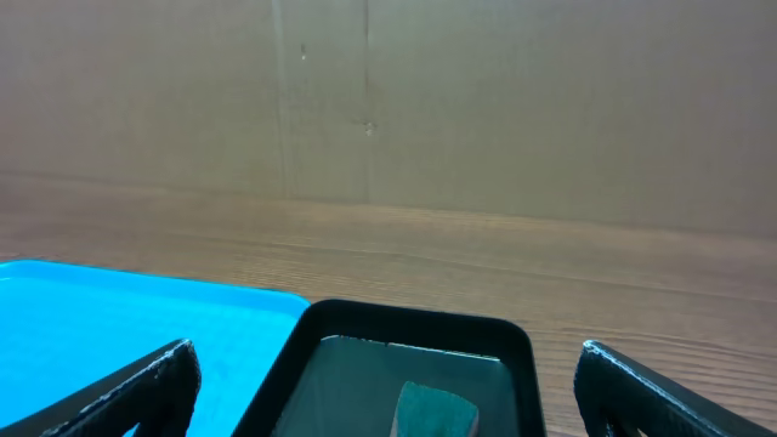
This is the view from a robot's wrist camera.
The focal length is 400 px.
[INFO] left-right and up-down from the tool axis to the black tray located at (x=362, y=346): Left by 21 millimeters; down by 179 millimeters.
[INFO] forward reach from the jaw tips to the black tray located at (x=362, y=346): 199 millimeters.
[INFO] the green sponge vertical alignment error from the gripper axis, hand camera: Down by 154 millimeters.
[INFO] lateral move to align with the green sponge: Right by 32 millimeters.
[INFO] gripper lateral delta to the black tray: Left by 21 millimeters.
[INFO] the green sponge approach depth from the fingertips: 110 millimeters.
